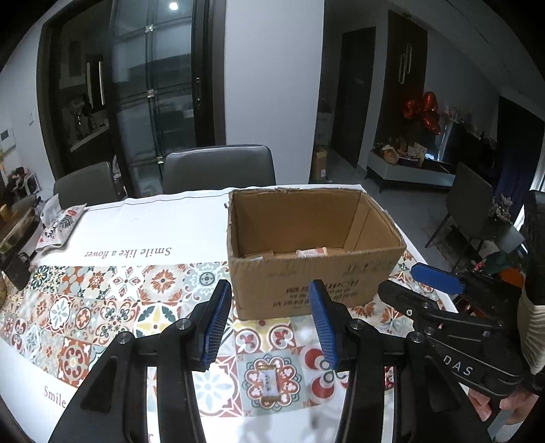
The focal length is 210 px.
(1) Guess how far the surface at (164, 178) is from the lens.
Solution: 613 mm
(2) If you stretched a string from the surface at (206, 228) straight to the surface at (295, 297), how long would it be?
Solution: 294 mm
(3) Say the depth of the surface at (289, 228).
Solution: 377 mm
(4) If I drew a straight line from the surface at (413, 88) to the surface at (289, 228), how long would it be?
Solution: 2637 mm
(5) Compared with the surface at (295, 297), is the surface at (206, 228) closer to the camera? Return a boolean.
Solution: false
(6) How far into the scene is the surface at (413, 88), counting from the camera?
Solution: 1580 mm
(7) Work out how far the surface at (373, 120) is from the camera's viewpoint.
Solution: 2057 mm
